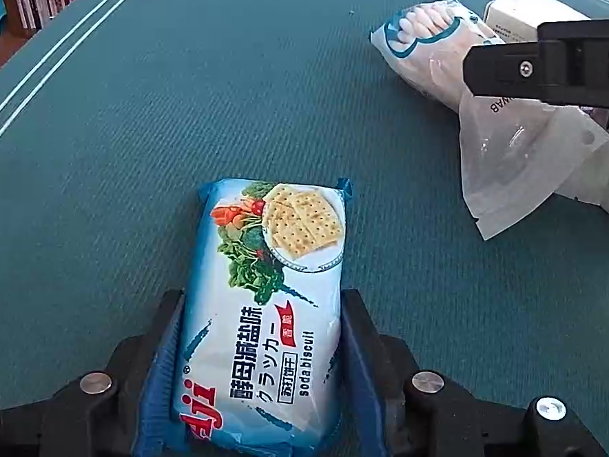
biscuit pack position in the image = [271, 314]
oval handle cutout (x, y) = no oval handle cutout visible
